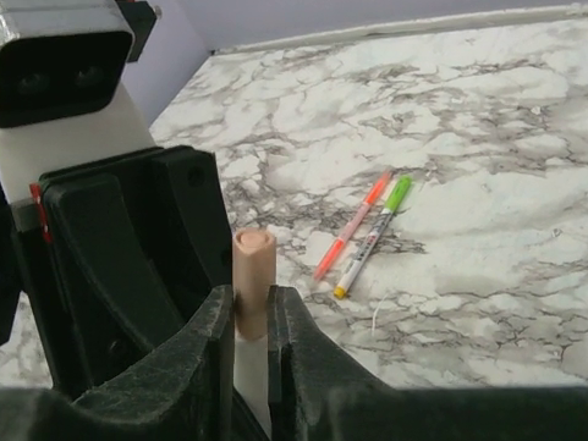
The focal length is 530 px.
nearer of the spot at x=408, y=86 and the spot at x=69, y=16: the spot at x=69, y=16
